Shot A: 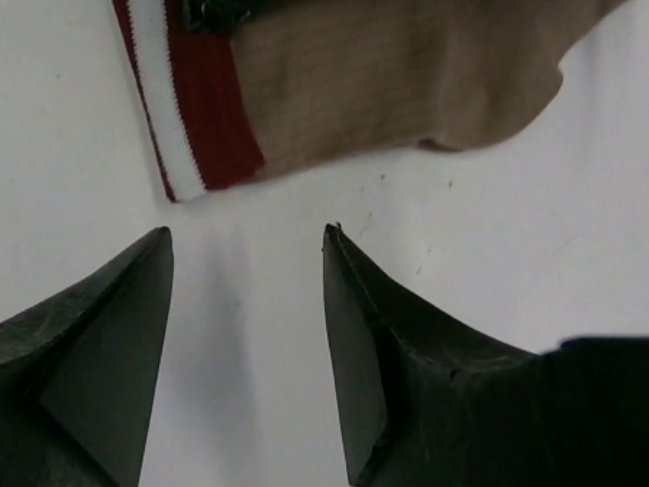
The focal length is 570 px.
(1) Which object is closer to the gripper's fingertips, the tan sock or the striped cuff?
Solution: The striped cuff
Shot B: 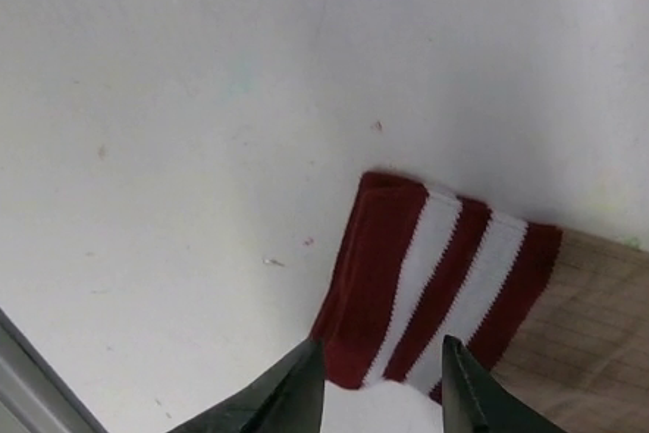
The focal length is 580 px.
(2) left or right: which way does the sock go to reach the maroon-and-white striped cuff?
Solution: Left
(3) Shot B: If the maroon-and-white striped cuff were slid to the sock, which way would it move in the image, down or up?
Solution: Down
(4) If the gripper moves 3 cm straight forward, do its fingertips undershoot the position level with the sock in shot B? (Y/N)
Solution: N
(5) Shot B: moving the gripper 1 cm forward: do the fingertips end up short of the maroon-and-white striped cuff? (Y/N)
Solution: Y
